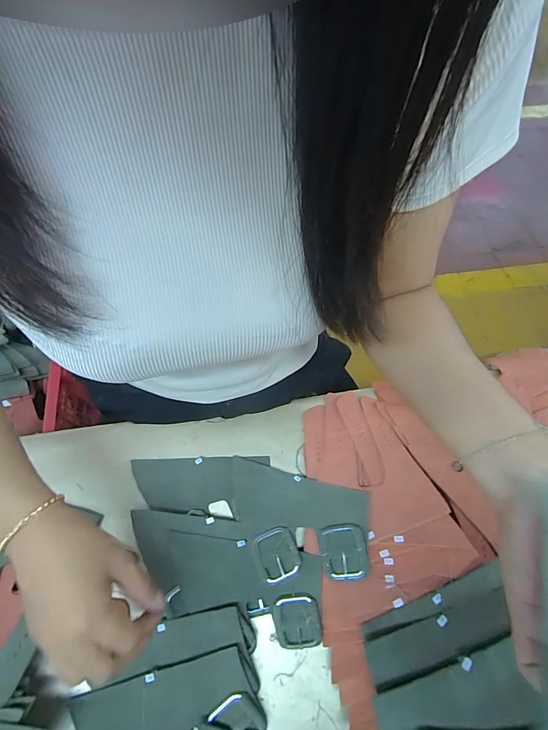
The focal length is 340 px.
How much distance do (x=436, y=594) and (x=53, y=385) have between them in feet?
2.14

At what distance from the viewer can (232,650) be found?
31.4 cm

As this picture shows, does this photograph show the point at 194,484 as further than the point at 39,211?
Yes

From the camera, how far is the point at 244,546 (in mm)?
359

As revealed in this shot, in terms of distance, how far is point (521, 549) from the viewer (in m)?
0.19

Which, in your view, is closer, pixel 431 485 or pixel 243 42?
pixel 243 42

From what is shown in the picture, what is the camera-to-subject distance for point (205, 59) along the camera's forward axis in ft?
0.47

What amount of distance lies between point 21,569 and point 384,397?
38.9 centimetres

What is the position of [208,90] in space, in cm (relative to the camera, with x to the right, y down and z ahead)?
(-2.9, -12.0, 15.1)

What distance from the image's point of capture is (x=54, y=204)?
15.7cm

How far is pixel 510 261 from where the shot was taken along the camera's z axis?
1524 mm

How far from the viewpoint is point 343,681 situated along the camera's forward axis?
307 mm

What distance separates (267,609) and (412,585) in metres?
0.14

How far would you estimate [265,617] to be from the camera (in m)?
0.35

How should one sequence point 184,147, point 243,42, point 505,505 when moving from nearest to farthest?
point 243,42 → point 184,147 → point 505,505

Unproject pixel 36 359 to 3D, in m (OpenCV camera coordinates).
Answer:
(-0.464, -0.010, 0.675)

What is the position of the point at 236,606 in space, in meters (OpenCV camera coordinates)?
(-0.036, 0.234, 0.334)

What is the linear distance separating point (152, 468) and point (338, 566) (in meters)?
0.23

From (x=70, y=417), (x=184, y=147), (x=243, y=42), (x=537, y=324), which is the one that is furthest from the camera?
(x=537, y=324)

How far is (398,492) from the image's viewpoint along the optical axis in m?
0.36

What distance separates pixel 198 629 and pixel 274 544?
101 mm

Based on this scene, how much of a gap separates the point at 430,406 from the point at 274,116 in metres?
0.22

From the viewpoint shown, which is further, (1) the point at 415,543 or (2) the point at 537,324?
(2) the point at 537,324
